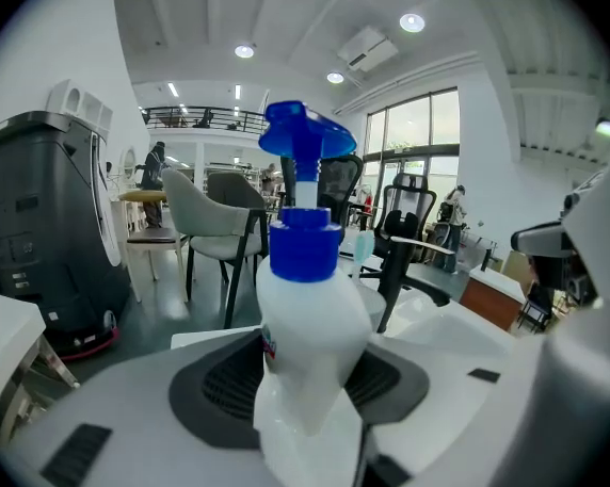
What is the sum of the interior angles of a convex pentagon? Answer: The interior angles of a convex pentagon add up to 540 degrees.
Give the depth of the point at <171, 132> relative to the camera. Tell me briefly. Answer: Around 3.42 m.
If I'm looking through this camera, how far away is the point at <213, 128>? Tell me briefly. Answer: 3.98 m or so.
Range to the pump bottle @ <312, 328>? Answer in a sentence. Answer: It's 0.06 m away.
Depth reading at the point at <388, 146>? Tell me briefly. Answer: Close to 4.27 m.
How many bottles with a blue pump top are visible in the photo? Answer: One
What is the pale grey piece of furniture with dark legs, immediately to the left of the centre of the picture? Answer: A chair
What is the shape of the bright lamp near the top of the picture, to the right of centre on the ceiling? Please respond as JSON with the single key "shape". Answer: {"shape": "round"}
